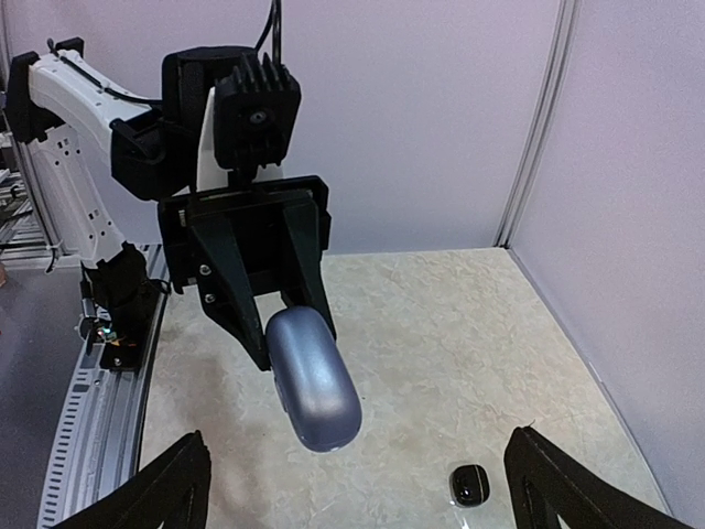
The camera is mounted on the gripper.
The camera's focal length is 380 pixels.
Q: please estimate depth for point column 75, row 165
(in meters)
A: Around 0.376 meters.
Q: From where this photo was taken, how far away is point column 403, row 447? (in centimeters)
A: I'd estimate 43.9 centimeters.
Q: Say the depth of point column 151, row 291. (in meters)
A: Point column 151, row 291 sits about 0.585 meters away.
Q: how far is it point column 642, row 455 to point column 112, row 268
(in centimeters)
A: ~83.8 centimeters
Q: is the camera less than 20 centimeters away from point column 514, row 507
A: Yes
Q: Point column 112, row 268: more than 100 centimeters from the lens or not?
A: No
